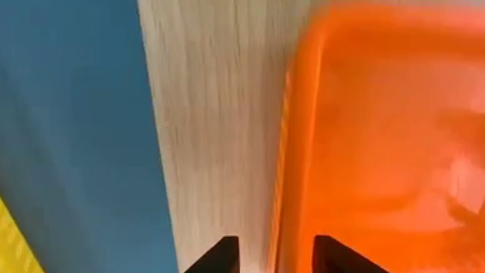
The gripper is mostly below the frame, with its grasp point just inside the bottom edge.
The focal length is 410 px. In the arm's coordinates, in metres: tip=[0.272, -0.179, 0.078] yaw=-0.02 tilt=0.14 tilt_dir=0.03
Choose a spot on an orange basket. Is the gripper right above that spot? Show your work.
Orange basket: pixel (450, 192)
Going straight down, the gripper lands at: (259, 201)
Gap right in the picture ~ 0.084 m
Gap up in the picture ~ -0.004 m
Picture right, in the arm's axes = (cos(yaw), sin(yaw)) = (cos(-0.02), sin(-0.02)) = (1.000, -0.020)
Picture up, in the arm's axes = (-sin(yaw), cos(yaw)) = (0.020, 1.000)
Move = gap right * picture right + gap up * picture up = 0.084 * (1.000, -0.020) + (-0.004) * (0.020, 1.000) = (0.084, -0.006) m
New position = tip + move = (0.272, -0.179) + (0.084, -0.006) = (0.356, -0.185) m
Length of the move = sqrt(0.084**2 + (-0.006)**2) = 0.084 m
Lined up (within 0.02 m)? 0.084 >= 0.02, so no
